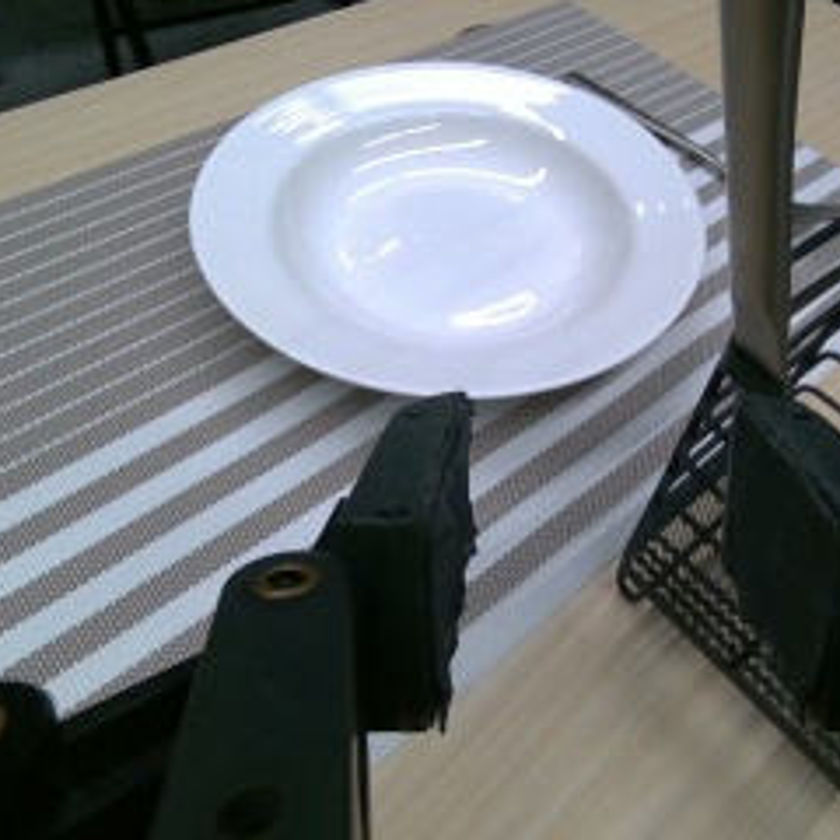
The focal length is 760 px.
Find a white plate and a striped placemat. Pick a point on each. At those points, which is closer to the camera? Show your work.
White plate: pixel (449, 225), depth ≈ 34.8 cm
Striped placemat: pixel (92, 449), depth ≈ 26.9 cm
Compare the depths: 26.9 < 34.8
Closer to the camera: striped placemat
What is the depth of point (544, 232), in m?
0.351
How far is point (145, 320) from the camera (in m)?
0.306
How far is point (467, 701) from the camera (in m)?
0.234
